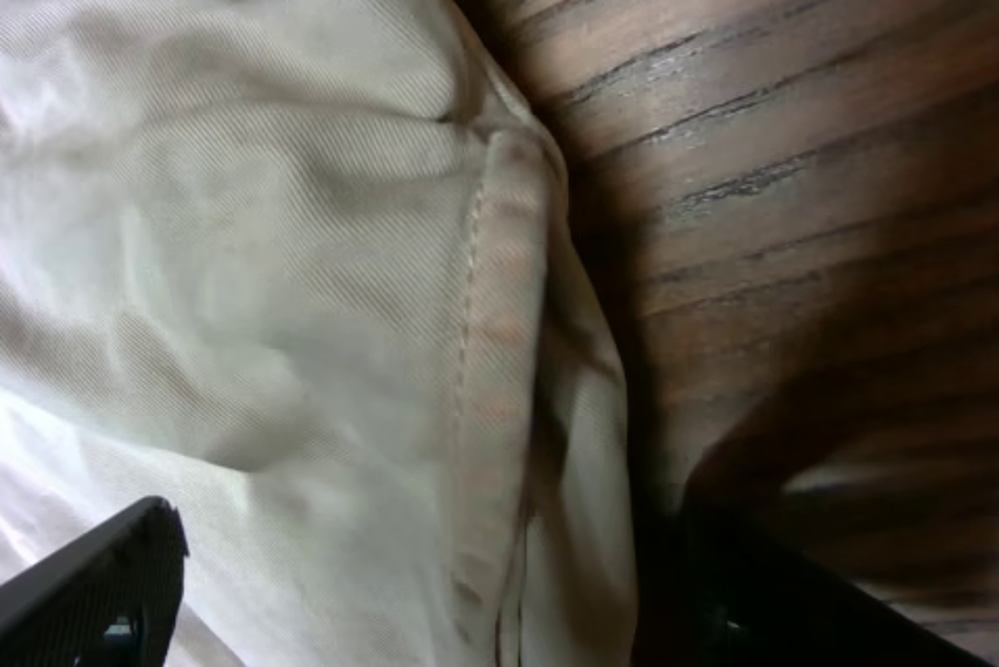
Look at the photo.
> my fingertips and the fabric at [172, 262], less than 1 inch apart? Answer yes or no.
no
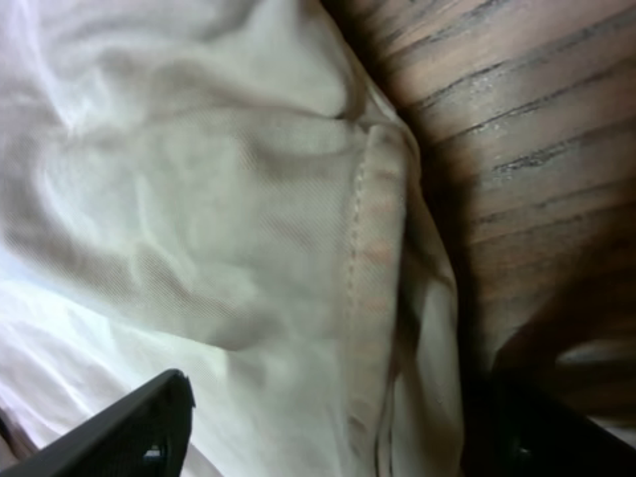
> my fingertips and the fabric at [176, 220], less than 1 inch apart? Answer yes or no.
no
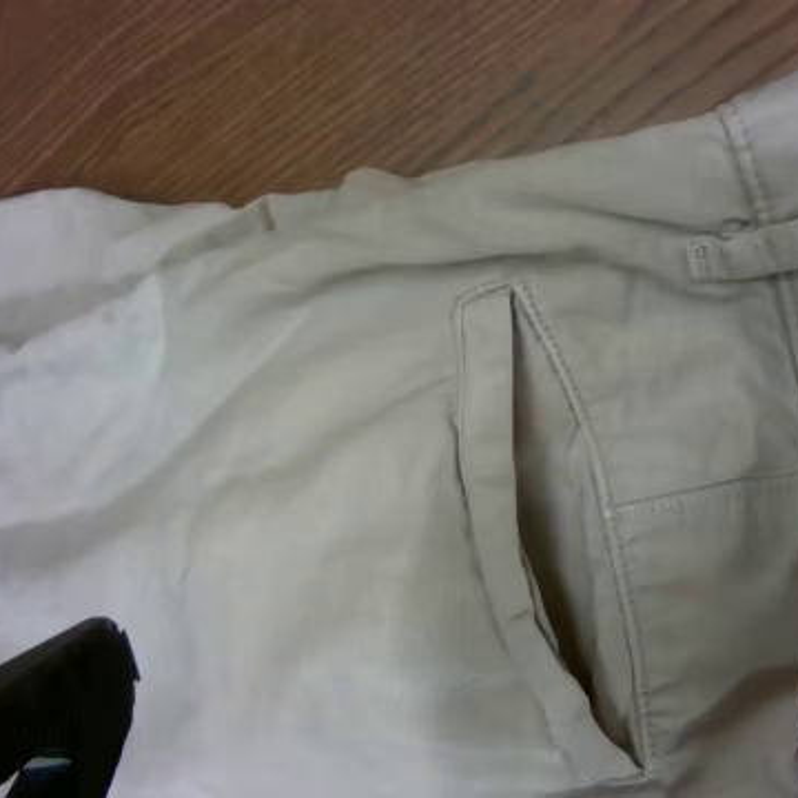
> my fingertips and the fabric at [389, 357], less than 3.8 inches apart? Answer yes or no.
no
